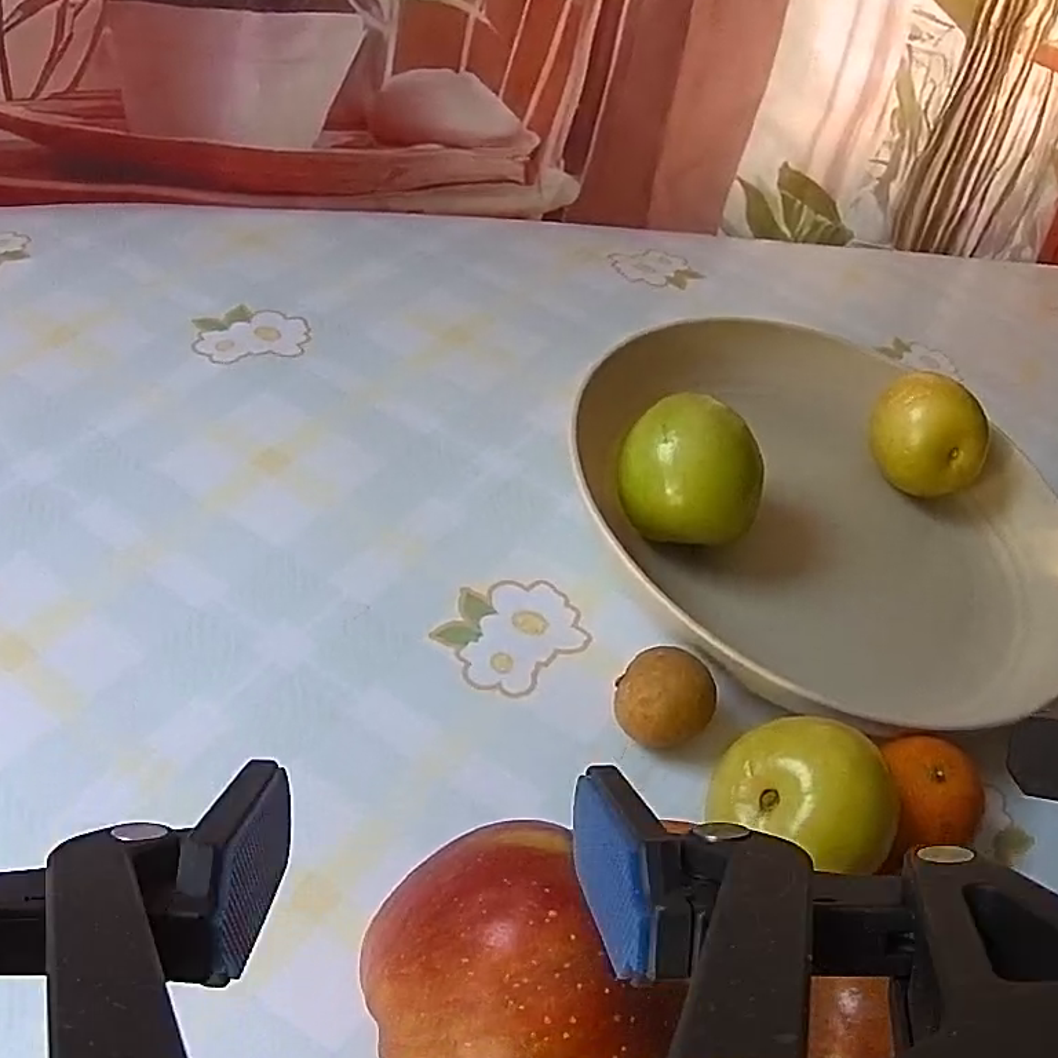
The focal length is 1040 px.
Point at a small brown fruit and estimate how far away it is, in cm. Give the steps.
Location: (664, 695)
Endpoints: (634, 740), (696, 657)
Span in pixels = sqrt((696 - 634)^2 + (740 - 657)^2) = 104 px
Physical span ≈ 2.8 cm
Distance = focal length * physical span / span in pixels = 1040 * 2.8 / 104 = 28.0 cm
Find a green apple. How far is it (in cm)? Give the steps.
Location: (688, 464)
Endpoints: (690, 393), (690, 543)
Span in pixels = 543 - 393 = 150 px
Physical span ≈ 4.7 cm
Distance = focal length * physical span / span in pixels = 1040 * 4.7 / 150 = 32.6 cm
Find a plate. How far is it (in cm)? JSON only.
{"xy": [863, 601], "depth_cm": 32.7}
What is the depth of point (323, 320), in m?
0.41
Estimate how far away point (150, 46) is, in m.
0.50
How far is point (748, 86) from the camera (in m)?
0.58
